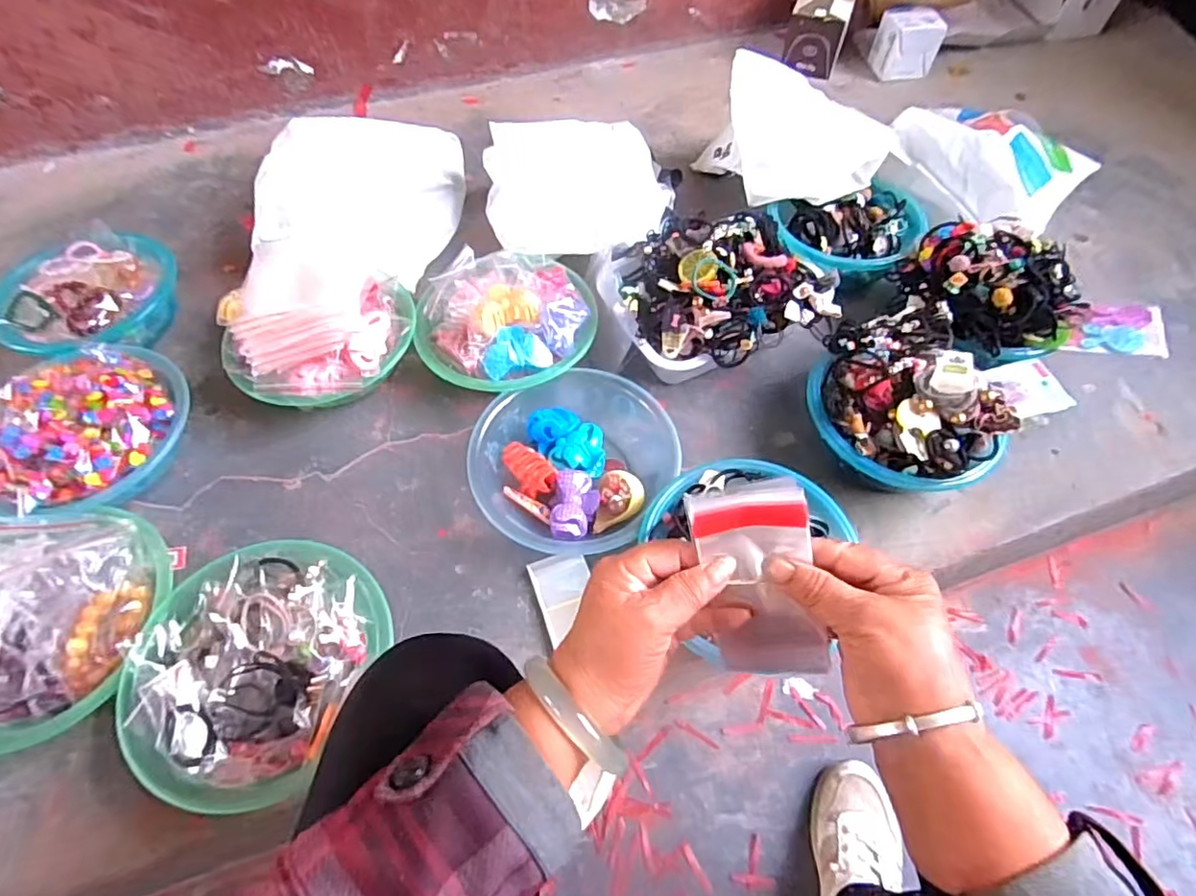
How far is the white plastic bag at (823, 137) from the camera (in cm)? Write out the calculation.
Endpoints: (733, 139), (897, 140)
Physical size ≈ 24.6 cm
Size in the image = √((897 − 733)² + (140 − 139)²) = 164 px
Focal length ≈ 600 px
Distance = focal length × physical size ÷ size in the image = 600 × 24.6 ÷ 164 = 90.0 cm
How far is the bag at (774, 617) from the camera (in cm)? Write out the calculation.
Endpoints: (743, 484), (780, 674)
Physical size ≈ 10.8 cm
Size in the image = √((780 − 743)² + (674 − 484)²) = 194 px
Distance = focal length × physical size ÷ size in the image = 600 × 10.8 ÷ 194 = 33.4 cm
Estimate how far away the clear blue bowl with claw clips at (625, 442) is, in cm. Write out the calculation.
Endpoints: (465, 462), (682, 462)
Physical size ≈ 26.0 cm
Size in the image = 682 − 465 = 217 px
Distance = focal length × physical size ÷ size in the image = 600 × 26.0 ÷ 217 = 71.9 cm
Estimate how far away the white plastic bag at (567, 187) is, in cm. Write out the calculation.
Endpoints: (488, 191), (675, 193)
Physical size ≈ 29.3 cm
Size in the image = √((675 − 488)² + (193 − 191)²) = 187 px
Distance = focal length × physical size ÷ size in the image = 600 × 29.3 ÷ 187 = 94.0 cm
